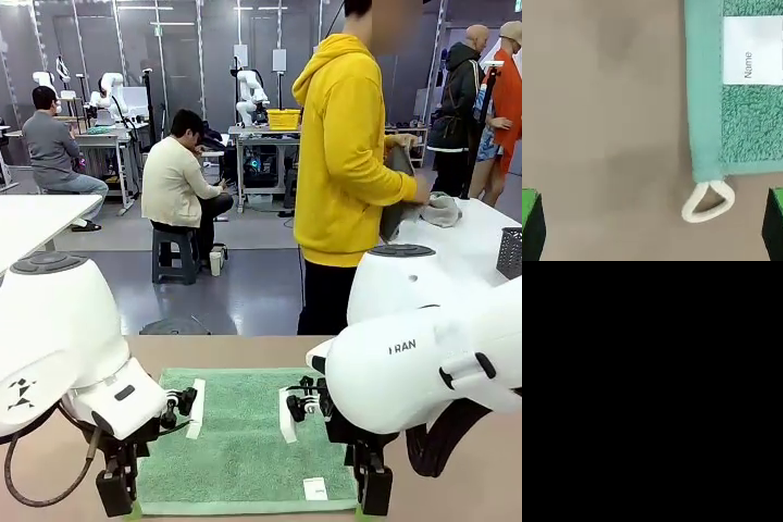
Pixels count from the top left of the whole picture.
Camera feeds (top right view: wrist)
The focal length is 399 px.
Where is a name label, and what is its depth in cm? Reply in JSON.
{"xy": [759, 52], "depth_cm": 17.9}
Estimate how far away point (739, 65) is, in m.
0.18
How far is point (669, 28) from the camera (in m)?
0.18
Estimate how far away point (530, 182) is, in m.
0.21
